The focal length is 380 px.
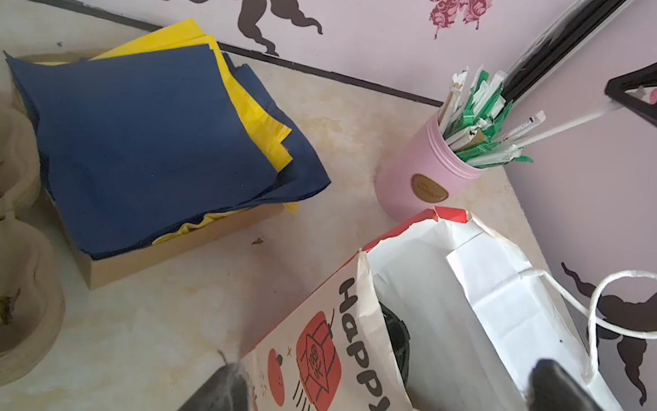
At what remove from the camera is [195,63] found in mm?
468

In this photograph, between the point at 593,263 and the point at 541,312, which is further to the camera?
the point at 593,263

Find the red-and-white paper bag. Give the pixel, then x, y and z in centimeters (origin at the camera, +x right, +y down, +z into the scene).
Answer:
(346, 376), at (1.2, 8.3, 20.9)

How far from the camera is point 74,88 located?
40.3 centimetres

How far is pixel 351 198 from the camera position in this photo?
56.3 cm

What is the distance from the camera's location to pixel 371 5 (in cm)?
62.2

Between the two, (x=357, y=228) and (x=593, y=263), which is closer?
(x=357, y=228)

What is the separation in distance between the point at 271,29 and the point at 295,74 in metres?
0.077

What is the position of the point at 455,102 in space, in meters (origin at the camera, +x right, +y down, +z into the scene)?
(0.162, -0.123, 0.454)

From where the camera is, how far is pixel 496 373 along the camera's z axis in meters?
0.277

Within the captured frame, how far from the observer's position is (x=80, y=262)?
368mm

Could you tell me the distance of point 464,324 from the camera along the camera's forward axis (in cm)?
29.3

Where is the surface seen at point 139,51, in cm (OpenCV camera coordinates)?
(-20.6, -16.1, 44.4)

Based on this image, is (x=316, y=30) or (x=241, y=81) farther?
(x=316, y=30)

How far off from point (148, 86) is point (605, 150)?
0.772m

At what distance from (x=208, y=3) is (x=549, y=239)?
2.531 ft

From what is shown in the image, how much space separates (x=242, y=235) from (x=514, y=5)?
64.3 cm

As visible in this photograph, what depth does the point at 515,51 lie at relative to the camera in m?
0.781
